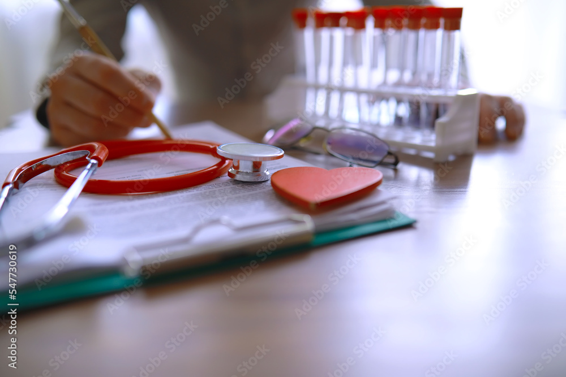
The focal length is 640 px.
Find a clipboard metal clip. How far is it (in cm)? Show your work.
Location: (220, 245)
Opposite edges: (123, 265), (313, 226)
Apparent size = sqrt((313 - 123)^2 + (265 - 226)^2) = 194 px
Actual size: about 11.3 cm
Distance = focal length * actual size / apparent size = 640 * 11.3 / 194 = 37.3 cm
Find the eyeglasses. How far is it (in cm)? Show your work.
Location: (338, 143)
Opposite edges: (270, 129), (398, 157)
Apparent size = sqrt((398 - 270)^2 + (157 - 129)^2) = 131 px
Actual size: about 11.3 cm
Distance = focal length * actual size / apparent size = 640 * 11.3 / 131 = 55.2 cm
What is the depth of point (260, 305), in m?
0.350
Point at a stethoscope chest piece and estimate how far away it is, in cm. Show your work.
Location: (249, 160)
Opposite edges: (216, 152), (281, 157)
Apparent size = sqrt((281 - 216)^2 + (157 - 152)^2) = 65 px
Actual size: about 4.6 cm
Distance = focal length * actual size / apparent size = 640 * 4.6 / 65 = 45.3 cm
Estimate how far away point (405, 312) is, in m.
0.345
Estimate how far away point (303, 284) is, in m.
0.364
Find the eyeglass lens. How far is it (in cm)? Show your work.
Location: (356, 147)
Opposite edges: (326, 139), (386, 154)
Apparent size = sqrt((386 - 326)^2 + (154 - 139)^2) = 62 px
Actual size: about 5.3 cm
Distance = focal length * actual size / apparent size = 640 * 5.3 / 62 = 54.7 cm
